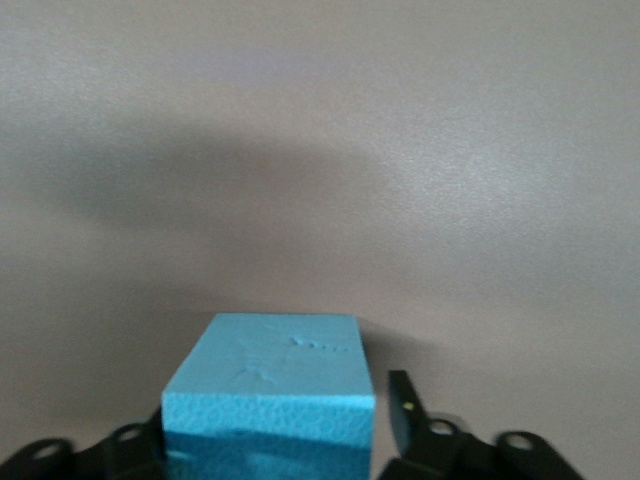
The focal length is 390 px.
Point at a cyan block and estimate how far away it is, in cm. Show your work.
Location: (270, 400)
Opposite edges: (162, 397), (374, 397)
Span in the image = 374 - 162 = 212 px
Real span ≈ 5.8 cm
Distance = focal length × real span / span in the image = 390 × 5.8 / 212 = 10.7 cm
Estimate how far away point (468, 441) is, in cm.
10.9
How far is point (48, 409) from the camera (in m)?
0.171
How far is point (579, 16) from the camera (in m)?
0.147
